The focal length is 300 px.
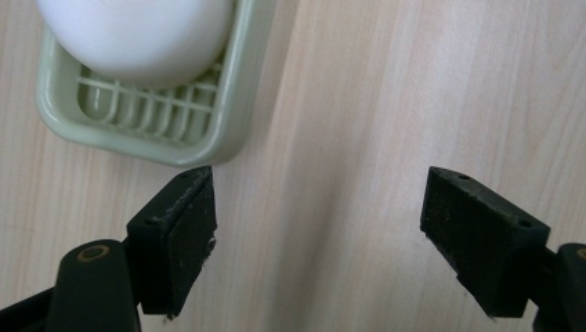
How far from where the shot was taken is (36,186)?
0.532 feet

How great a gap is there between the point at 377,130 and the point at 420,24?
55 mm

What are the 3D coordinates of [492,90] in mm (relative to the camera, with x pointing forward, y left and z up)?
(143, -97, 36)

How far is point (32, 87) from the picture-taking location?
15.8 cm

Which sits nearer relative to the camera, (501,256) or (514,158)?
(501,256)

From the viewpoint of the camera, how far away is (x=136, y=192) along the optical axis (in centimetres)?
15.9

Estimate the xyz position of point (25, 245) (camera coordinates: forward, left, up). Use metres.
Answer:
(0.165, 0.148, -0.045)

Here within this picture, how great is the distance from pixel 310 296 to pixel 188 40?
133mm

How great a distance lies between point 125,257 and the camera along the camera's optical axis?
0.205ft

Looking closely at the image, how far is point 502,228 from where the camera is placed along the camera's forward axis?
0.217 ft

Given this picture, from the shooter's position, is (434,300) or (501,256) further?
(434,300)

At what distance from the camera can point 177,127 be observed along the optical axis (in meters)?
0.14

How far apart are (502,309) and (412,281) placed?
3.53 inches

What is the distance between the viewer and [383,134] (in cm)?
14.9

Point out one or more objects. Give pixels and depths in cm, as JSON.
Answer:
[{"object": "soap", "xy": [134, 32], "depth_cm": 10.1}, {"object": "dish", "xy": [138, 136], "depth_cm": 12.6}]

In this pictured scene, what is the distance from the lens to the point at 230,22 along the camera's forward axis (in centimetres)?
11.6

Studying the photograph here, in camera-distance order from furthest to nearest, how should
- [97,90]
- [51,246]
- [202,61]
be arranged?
[51,246]
[97,90]
[202,61]

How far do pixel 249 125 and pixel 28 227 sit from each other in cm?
13.7
